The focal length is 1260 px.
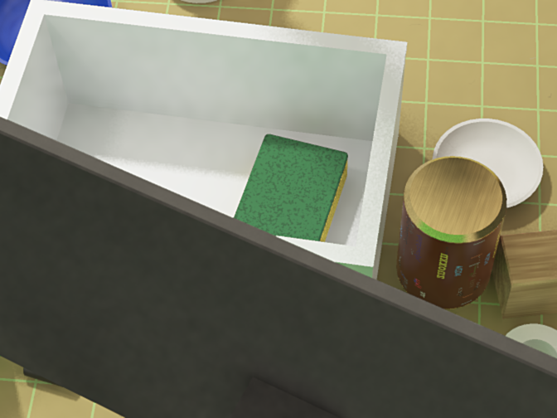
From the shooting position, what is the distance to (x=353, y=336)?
1.824 ft

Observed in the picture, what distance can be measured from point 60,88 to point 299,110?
0.204m

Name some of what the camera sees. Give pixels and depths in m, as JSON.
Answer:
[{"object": "block", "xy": [534, 274], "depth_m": 0.932}, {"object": "can", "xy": [450, 230], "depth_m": 0.890}, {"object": "sponge", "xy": [293, 188], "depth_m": 1.001}]

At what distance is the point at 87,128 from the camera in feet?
3.534

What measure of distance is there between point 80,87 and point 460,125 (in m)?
0.322

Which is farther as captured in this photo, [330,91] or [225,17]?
[225,17]

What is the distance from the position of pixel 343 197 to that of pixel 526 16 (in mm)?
257

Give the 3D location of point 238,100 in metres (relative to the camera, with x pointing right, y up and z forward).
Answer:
(-0.033, 0.090, 1.047)

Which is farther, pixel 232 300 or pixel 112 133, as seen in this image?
pixel 112 133

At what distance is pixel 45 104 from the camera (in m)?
1.027

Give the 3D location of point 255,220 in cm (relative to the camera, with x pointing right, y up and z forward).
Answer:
(-1.8, -0.9, 98.7)

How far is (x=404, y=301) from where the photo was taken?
515 mm

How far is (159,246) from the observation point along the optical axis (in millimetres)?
580

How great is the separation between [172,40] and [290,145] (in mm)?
127

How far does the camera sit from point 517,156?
1.047 metres

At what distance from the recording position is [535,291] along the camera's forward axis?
3.083ft

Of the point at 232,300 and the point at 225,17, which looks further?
the point at 225,17

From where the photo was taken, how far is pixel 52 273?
2.215 ft
